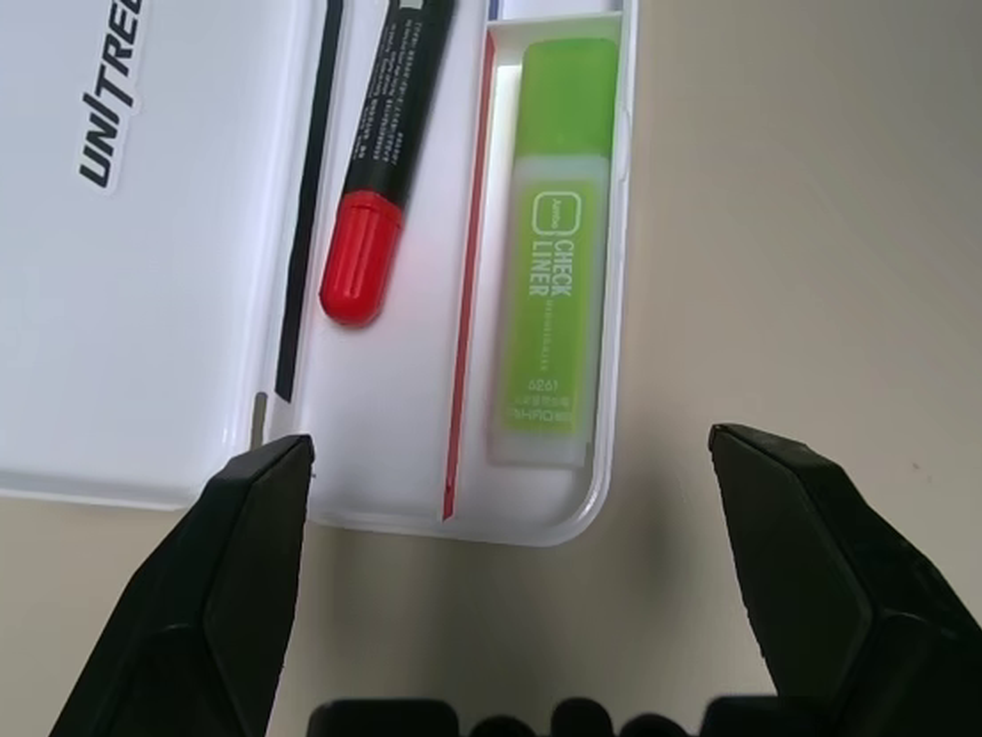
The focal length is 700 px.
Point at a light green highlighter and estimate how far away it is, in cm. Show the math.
Location: (556, 267)
Edges: (508, 237), (605, 244)
Span in the image = √((605 - 508)² + (244 - 237)²) = 97 px
Physical span ≈ 2.4 cm
Distance from the camera = focal length · physical span / span in the image = 700 · 2.4 / 97 = 17.3 cm
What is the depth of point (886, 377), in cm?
16.6
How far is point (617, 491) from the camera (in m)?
0.17
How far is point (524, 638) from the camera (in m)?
0.17
